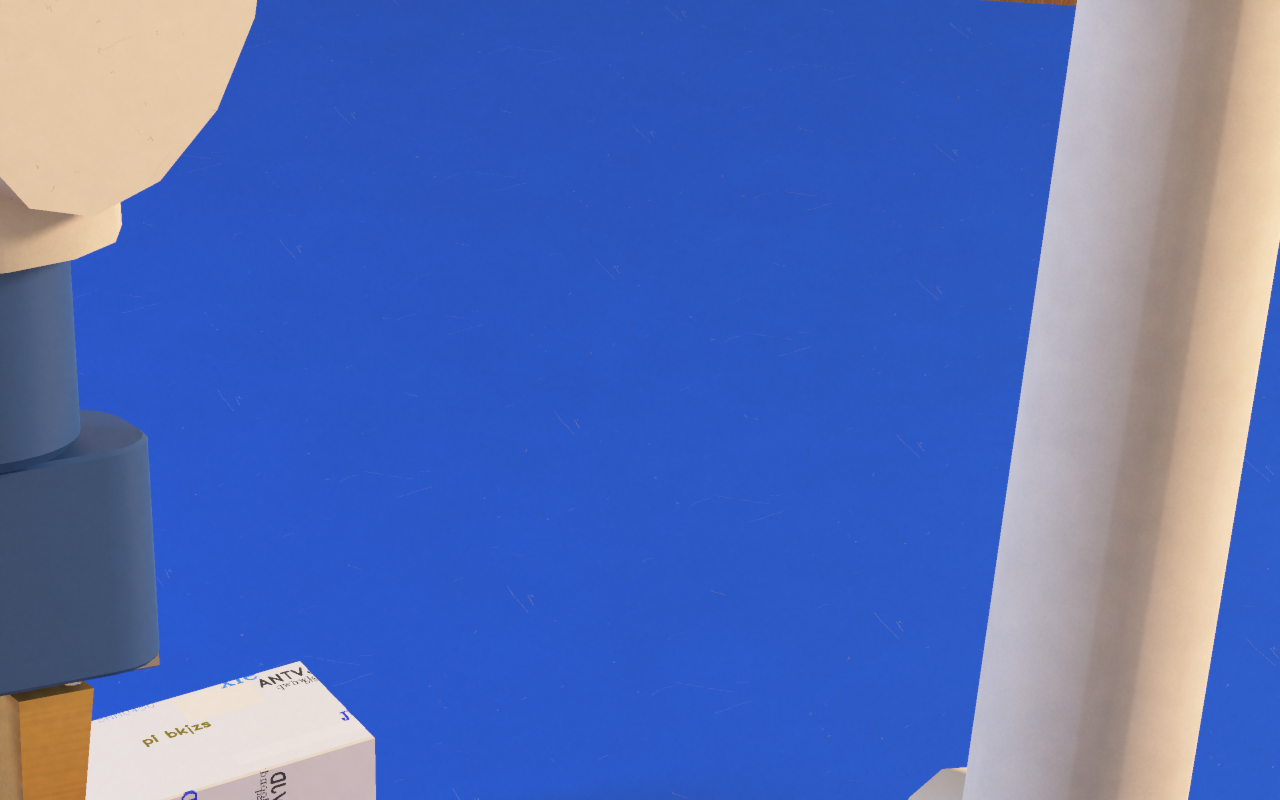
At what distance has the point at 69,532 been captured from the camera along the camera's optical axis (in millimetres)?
1005

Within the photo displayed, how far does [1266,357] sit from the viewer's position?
220.4 centimetres

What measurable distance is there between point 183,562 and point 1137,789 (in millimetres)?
629

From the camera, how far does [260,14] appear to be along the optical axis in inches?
100.78

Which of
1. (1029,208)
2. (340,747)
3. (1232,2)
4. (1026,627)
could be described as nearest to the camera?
(1232,2)

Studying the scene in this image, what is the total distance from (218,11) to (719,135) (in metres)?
1.445

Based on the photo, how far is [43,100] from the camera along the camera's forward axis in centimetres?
94.3

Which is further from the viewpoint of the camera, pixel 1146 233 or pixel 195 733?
pixel 195 733

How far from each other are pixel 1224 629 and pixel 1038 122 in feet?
1.761

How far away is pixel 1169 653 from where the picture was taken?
149.8cm

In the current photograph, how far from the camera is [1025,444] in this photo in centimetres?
149.5

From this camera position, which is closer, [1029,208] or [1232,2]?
[1232,2]

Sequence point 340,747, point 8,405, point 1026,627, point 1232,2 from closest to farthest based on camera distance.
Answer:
point 8,405 → point 1232,2 → point 1026,627 → point 340,747

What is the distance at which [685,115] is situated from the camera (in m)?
2.446

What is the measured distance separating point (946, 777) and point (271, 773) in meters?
0.291

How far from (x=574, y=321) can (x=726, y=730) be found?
1.261 feet

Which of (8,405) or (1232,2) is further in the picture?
(1232,2)

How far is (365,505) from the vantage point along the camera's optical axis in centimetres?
206.1

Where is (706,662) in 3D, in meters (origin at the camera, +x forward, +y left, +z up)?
(1.944, -0.029, -0.115)

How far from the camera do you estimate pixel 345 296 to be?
7.375 feet

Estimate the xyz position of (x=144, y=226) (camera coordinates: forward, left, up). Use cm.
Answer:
(231.5, 25.9, 9.1)

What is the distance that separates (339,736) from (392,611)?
0.778 feet

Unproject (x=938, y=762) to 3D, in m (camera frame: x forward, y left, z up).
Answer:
(1.876, -0.127, -0.154)
